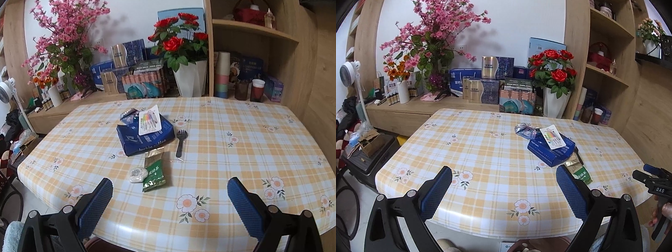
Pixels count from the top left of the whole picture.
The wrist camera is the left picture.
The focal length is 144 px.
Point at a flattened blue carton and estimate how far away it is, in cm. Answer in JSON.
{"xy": [145, 136], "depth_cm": 40.9}
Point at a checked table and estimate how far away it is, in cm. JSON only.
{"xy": [217, 141], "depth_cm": 38.3}
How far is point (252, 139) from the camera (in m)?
0.377
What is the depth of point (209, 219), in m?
0.224
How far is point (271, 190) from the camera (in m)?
0.243
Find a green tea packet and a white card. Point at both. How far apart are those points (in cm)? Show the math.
Green tea packet: pixel (154, 172), depth ≈ 29.6 cm
White card: pixel (149, 123), depth ≈ 42.9 cm
Gap in the image plane ≈ 12.1 cm
Depth gap = 42.9 − 29.6 = 13.3 cm
Straight-line distance = √(gap in the image plane² + depth gap²) = √(12.1² + 13.3²) = 18.0 cm
